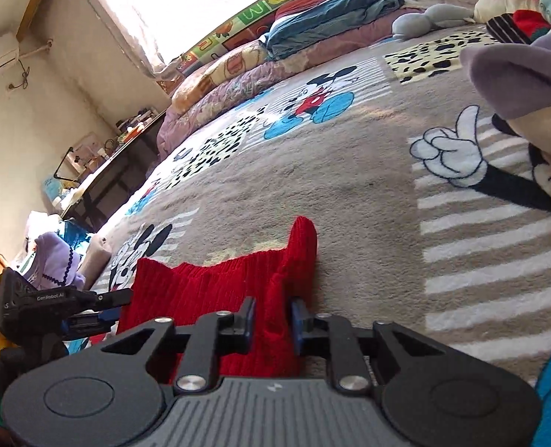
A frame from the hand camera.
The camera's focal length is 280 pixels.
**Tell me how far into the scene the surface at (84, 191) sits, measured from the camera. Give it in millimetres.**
1162 mm

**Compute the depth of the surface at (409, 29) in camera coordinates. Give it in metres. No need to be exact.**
0.54 m

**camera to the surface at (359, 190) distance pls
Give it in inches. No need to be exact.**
9 in

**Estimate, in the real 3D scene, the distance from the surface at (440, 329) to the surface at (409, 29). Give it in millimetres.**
777 mm

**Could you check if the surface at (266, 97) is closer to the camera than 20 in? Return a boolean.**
false

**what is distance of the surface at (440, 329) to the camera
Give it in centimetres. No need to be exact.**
12 cm

